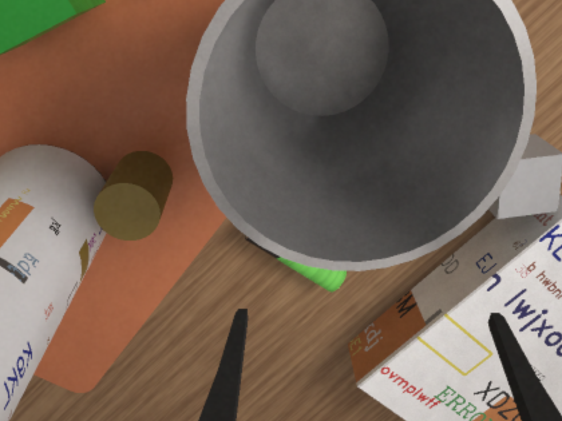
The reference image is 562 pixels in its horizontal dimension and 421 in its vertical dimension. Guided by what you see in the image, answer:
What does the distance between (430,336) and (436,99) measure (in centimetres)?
12.1

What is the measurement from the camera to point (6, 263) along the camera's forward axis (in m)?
0.160

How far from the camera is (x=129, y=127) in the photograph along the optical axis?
0.232 metres

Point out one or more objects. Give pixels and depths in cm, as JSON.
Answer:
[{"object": "cylinder", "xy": [134, 197], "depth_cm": 20.8}, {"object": "cup", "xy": [361, 99], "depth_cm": 22.6}, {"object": "cube", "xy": [533, 182], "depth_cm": 22.3}]

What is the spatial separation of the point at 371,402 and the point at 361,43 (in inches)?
7.95

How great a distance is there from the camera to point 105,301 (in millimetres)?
270

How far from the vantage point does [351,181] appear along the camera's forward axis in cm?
18.3

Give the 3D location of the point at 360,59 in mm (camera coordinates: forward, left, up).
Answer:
(219, -32, 61)

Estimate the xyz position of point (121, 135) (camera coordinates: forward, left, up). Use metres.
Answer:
(0.234, 0.067, 0.032)

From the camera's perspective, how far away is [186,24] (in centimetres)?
21.4

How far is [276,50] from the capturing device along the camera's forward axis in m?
0.216

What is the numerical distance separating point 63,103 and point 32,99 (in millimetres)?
12

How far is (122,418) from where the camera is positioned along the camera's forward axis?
308 mm

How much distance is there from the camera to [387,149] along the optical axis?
0.625 feet
